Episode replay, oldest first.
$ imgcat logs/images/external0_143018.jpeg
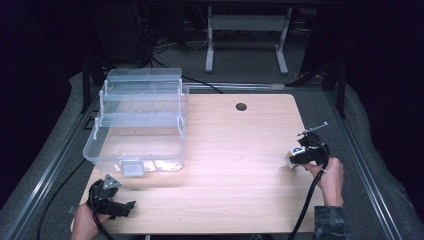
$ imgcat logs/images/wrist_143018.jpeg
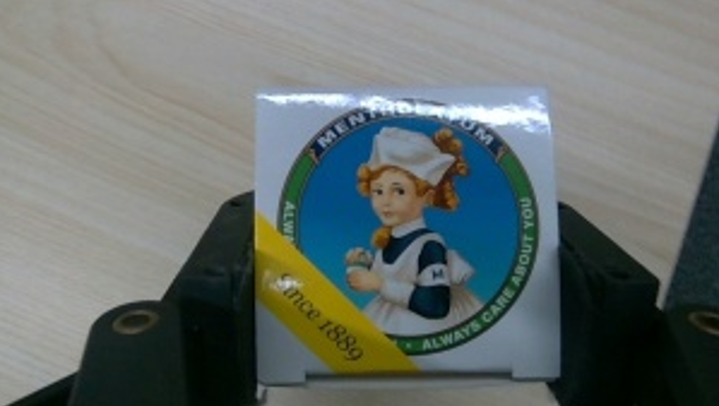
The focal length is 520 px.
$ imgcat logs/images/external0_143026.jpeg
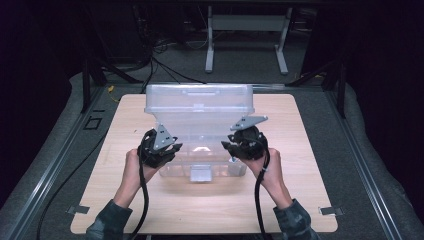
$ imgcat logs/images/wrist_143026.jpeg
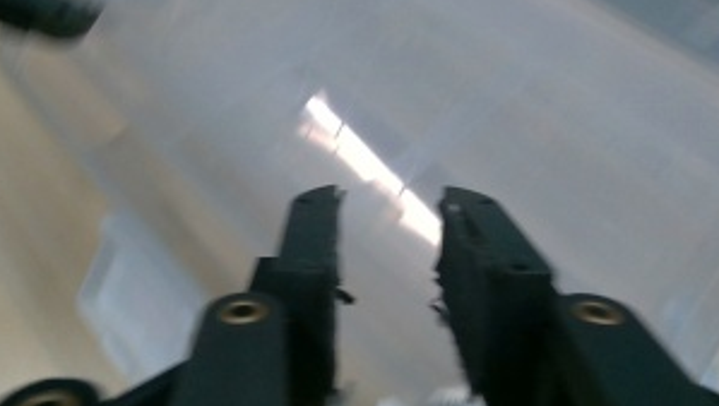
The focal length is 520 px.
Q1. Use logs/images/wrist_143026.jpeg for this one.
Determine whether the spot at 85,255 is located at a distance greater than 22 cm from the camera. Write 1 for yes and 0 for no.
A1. 1

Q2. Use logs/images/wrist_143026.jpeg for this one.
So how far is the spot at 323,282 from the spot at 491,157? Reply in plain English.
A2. The distance from the spot at 323,282 to the spot at 491,157 is 29.1 cm.

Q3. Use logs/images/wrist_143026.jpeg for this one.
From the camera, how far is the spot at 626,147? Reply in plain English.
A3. The spot at 626,147 appears at a camera distance of 36.8 cm.

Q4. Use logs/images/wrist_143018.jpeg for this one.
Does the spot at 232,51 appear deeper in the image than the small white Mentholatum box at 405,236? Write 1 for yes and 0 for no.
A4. 1

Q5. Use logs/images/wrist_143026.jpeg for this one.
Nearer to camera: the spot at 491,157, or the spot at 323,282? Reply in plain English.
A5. Of the spot at 491,157 and the spot at 323,282, the camera is closer to the spot at 323,282.

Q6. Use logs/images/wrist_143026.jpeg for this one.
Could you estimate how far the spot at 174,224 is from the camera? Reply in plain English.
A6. From the lens, the spot at 174,224 is about 30.5 cm away.

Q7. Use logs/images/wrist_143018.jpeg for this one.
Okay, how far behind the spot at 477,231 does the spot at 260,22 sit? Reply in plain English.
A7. Subtracting the depth of the spot at 477,231 from that of the spot at 260,22 gives 9.7 cm.

